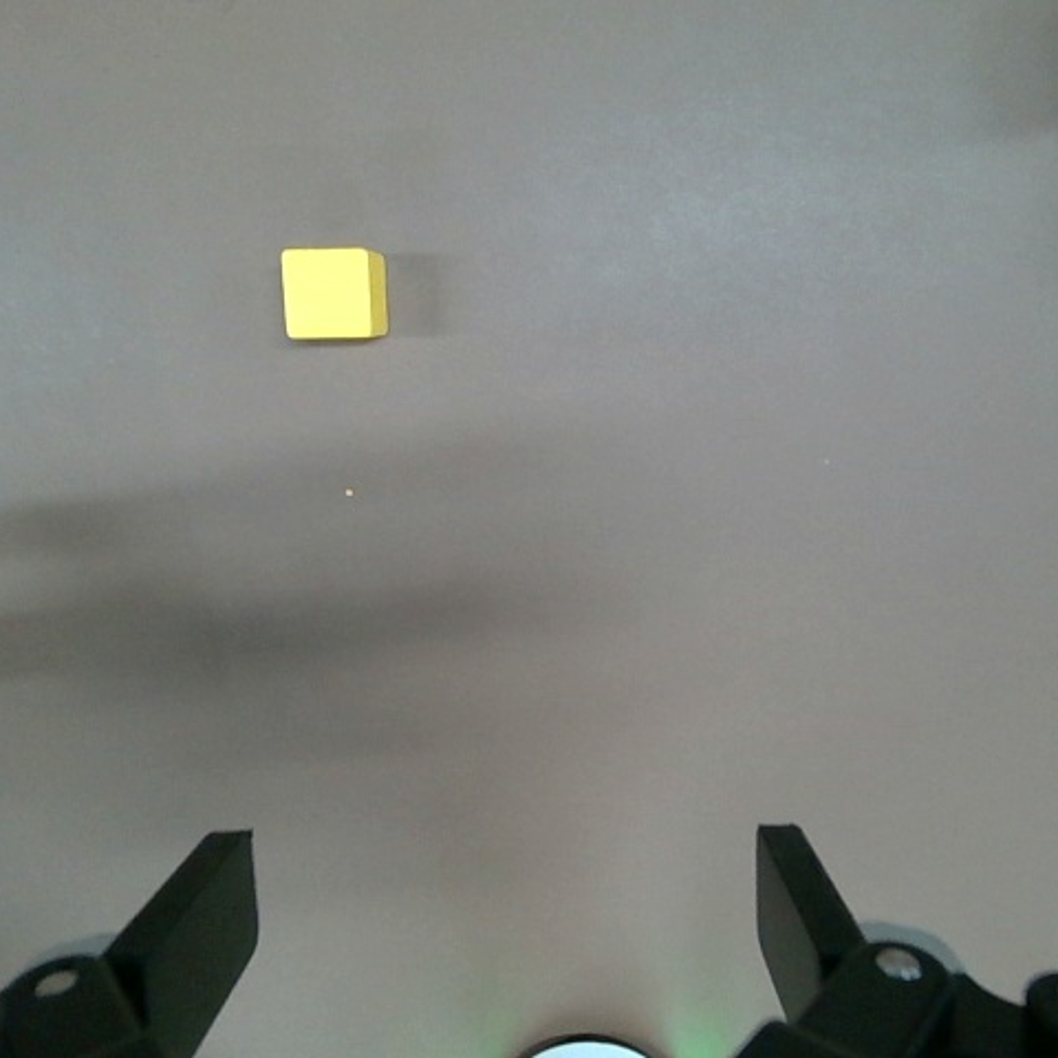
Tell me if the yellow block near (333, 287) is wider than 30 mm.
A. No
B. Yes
B
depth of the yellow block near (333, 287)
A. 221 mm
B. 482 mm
B
